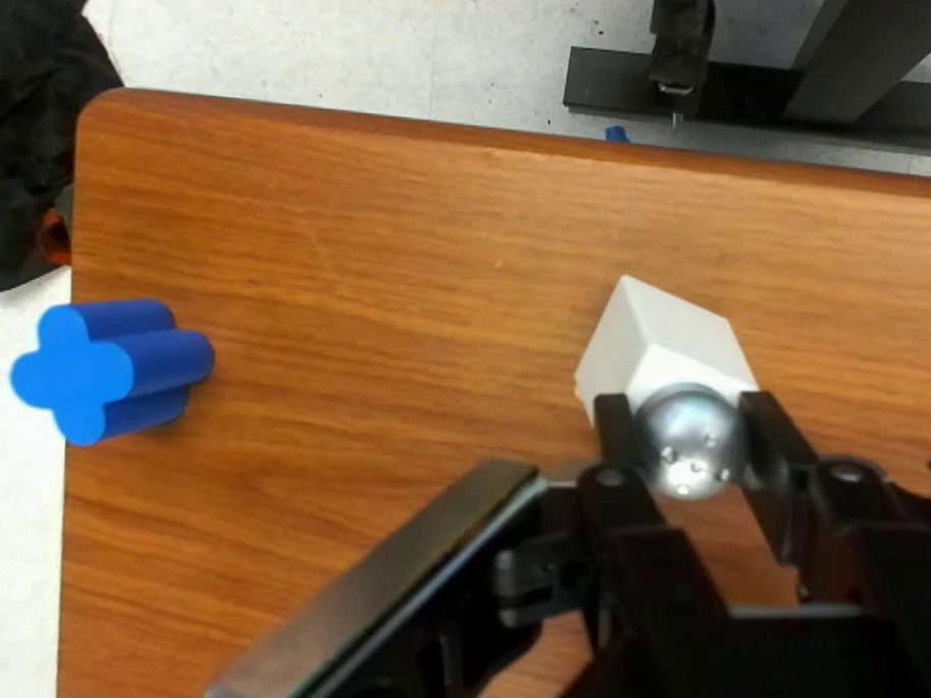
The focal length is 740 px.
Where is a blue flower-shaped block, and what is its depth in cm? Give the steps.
Pixel: (112, 371)
Edges: (44, 315), (173, 418)
Apparent size = sqrt((173 - 44)**2 + (418 - 315)**2) = 165 px
Actual size ~ 5.1 cm
Distance = focal length * actual size / apparent size = 740 * 5.1 / 165 = 22.9 cm
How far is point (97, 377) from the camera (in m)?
0.23
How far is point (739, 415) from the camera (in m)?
0.16
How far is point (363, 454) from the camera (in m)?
0.26
